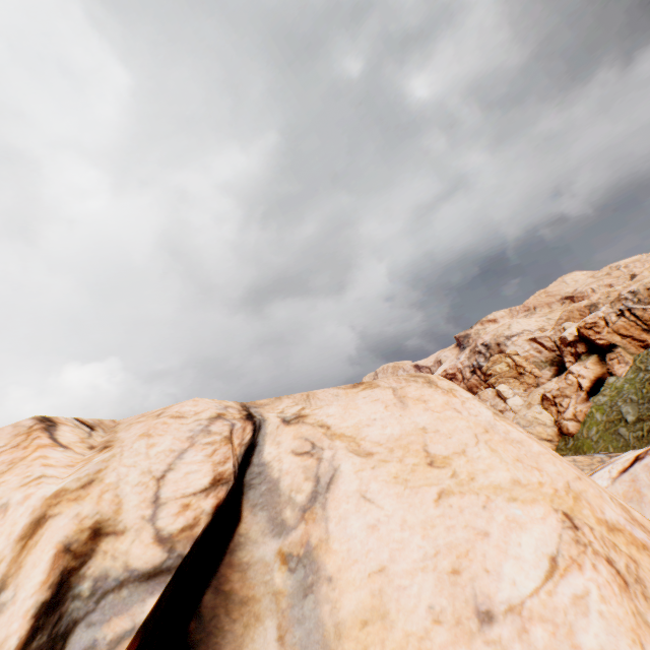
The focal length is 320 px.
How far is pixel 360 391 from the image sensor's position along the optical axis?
9633 mm

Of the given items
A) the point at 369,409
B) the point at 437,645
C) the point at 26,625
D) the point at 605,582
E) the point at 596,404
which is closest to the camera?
the point at 26,625

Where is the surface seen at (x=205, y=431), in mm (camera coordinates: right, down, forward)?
(-2338, 2079, 6367)

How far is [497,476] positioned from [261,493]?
189 inches

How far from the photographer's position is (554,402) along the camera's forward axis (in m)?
38.7

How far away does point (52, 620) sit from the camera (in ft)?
10.8

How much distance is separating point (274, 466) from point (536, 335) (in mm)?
52660

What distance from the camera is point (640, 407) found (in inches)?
1166

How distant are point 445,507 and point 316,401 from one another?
397 cm

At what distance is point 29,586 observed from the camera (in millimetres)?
3461

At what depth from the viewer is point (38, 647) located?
3166 millimetres

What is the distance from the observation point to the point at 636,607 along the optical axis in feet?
16.2

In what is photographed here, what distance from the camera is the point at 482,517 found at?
5941mm

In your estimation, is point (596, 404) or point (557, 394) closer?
point (596, 404)

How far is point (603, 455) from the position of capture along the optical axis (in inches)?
461

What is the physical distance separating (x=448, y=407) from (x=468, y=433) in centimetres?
116

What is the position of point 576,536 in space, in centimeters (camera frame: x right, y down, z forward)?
(442, 372, 571)

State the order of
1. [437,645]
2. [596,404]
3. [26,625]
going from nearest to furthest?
1. [26,625]
2. [437,645]
3. [596,404]

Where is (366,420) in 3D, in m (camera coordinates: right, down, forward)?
(1.02, 2.39, 8.09)

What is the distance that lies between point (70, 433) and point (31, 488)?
1837 mm

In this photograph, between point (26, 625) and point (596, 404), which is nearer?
point (26, 625)

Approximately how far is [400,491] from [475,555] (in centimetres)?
151

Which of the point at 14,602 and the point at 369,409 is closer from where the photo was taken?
the point at 14,602
